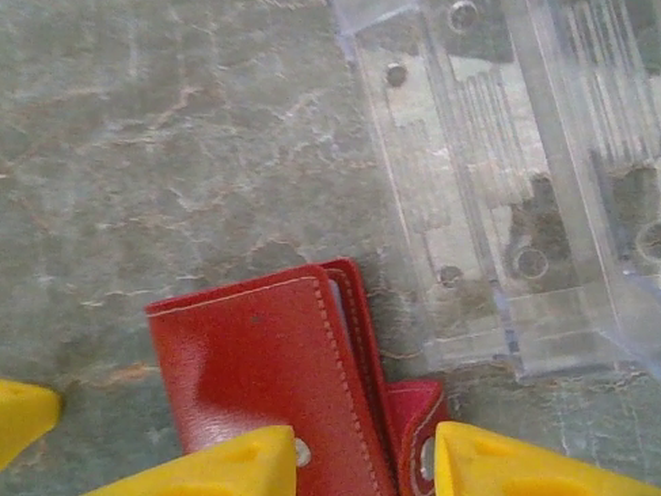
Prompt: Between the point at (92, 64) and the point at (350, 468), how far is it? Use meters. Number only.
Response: 0.172

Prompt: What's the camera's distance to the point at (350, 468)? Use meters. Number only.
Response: 0.149

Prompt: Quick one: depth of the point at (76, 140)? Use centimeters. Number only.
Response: 21.0

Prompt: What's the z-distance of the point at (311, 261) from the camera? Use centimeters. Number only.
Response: 17.3

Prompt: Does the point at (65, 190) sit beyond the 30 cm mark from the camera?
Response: no

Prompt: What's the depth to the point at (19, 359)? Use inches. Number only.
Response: 9.1

